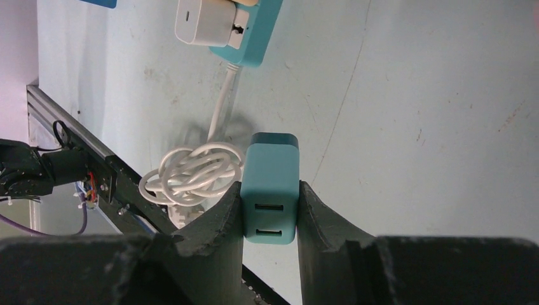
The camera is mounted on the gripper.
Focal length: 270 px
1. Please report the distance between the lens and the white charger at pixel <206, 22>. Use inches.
8.7 inches or so.
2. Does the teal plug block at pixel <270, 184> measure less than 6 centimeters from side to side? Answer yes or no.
Yes.
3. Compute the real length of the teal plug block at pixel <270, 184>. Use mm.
I'd say 55 millimeters.
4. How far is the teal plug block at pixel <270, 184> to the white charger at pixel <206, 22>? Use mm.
It comes to 167 millimeters.
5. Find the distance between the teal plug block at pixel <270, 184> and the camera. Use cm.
It's 11.8 centimeters away.
